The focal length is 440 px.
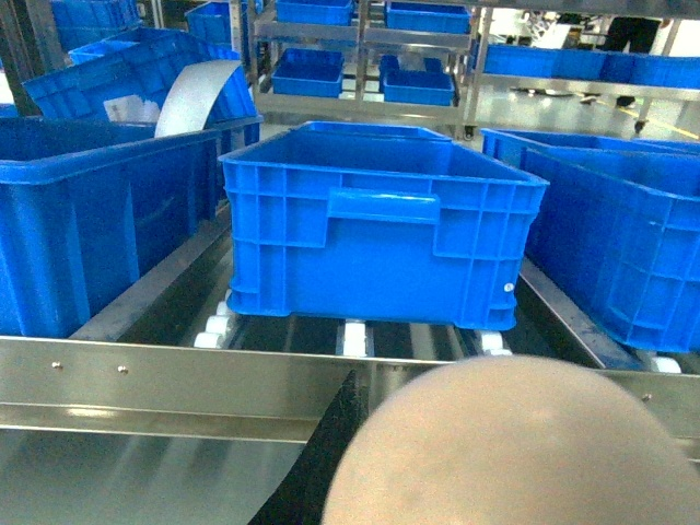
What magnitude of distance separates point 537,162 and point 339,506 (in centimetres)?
75.8

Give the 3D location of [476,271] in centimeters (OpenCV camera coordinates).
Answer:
(11.8, -0.1, 44.4)

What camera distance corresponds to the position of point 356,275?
0.449m

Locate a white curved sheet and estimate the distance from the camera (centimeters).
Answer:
(198, 92), 71.3 centimeters

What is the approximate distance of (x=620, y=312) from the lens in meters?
0.461

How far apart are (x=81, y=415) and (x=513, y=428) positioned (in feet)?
1.444

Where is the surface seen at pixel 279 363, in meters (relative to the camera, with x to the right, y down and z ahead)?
(-0.069, 0.078, 0.377)

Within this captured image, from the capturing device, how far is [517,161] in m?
0.905

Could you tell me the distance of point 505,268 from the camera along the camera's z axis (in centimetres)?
44.5

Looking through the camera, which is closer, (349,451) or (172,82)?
(349,451)

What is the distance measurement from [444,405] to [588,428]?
24mm

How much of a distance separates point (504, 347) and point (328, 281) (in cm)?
19.7

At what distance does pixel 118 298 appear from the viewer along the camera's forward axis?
1.476 ft

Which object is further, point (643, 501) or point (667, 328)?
point (667, 328)

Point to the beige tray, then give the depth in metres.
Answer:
[514, 448], 0.069 metres

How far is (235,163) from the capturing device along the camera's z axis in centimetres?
39.8

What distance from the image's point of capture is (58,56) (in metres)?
0.988

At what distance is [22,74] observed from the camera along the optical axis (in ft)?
3.088
